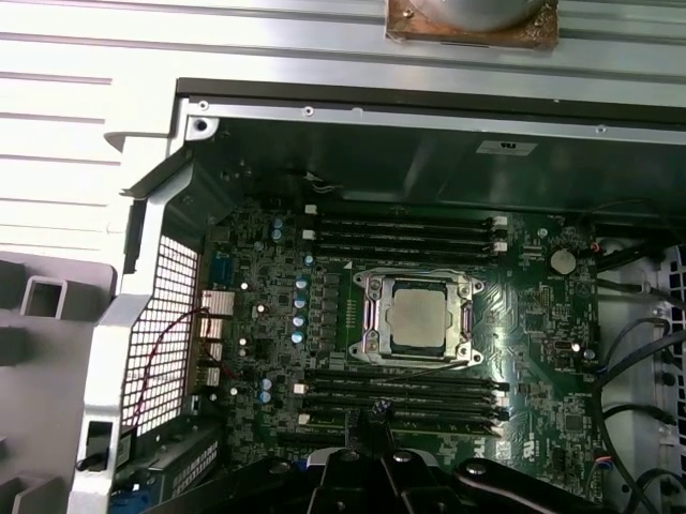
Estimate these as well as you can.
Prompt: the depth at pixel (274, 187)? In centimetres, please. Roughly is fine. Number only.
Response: 33

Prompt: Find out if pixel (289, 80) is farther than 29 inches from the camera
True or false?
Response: false

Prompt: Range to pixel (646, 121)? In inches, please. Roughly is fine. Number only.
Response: 8

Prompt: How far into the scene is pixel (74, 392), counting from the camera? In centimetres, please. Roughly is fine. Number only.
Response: 33

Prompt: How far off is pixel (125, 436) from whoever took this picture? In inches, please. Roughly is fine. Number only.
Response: 7

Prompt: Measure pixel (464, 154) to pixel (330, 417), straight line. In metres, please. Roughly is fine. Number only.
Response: 0.21

